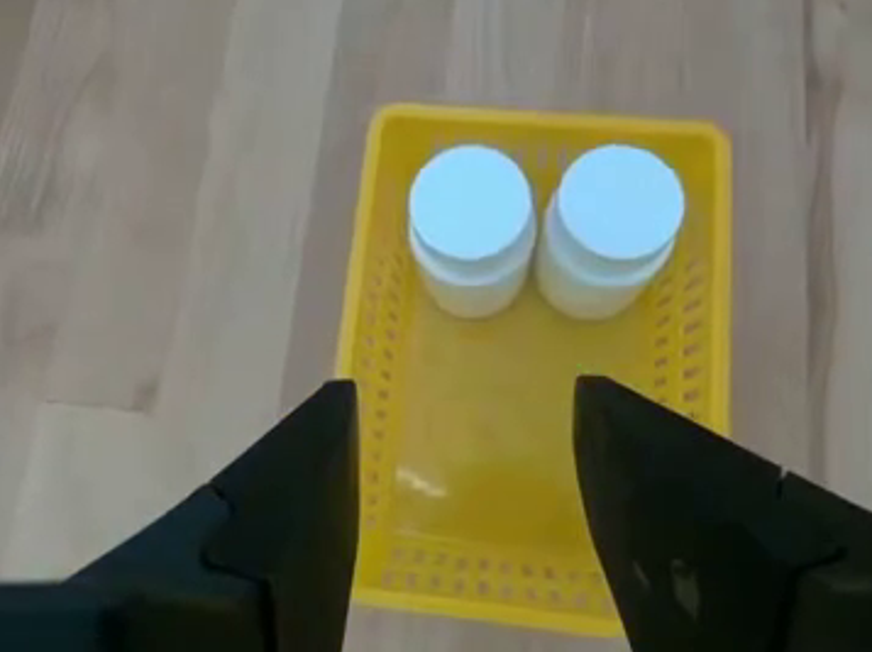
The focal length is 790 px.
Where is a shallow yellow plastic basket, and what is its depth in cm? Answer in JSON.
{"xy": [475, 545], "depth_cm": 26.8}
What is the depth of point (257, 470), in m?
0.077
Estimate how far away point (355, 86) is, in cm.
32.7
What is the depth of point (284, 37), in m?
0.338
